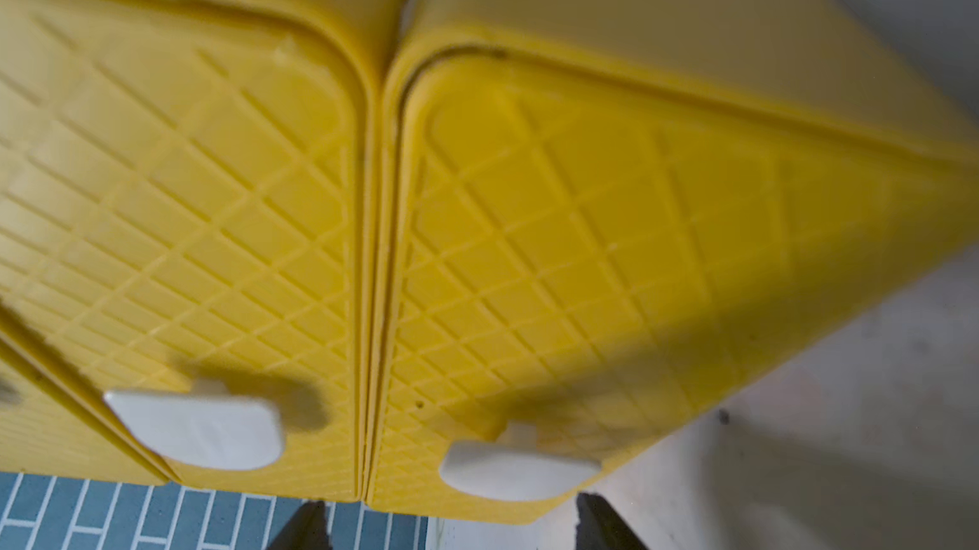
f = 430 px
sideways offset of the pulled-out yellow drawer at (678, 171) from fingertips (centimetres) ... right: 2.5
